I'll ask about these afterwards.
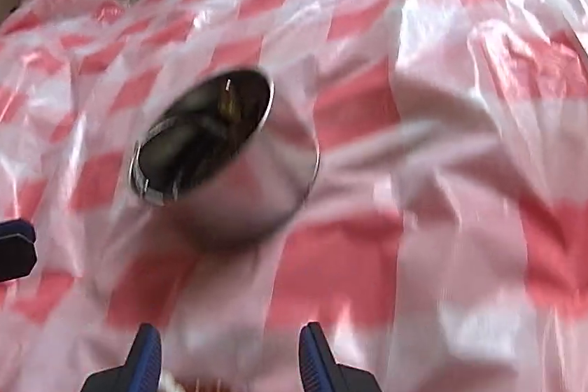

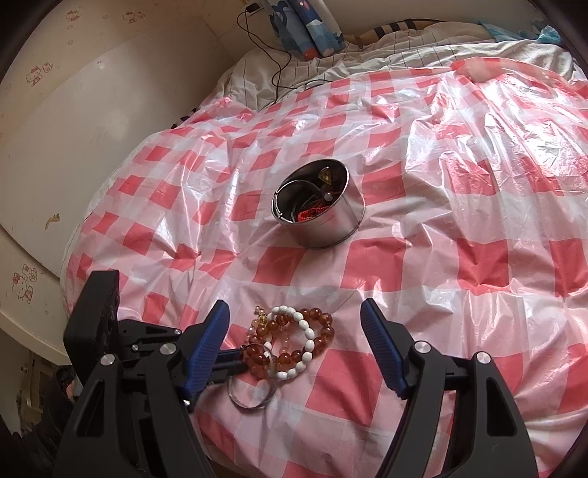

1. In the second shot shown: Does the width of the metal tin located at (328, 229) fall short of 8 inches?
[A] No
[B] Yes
B
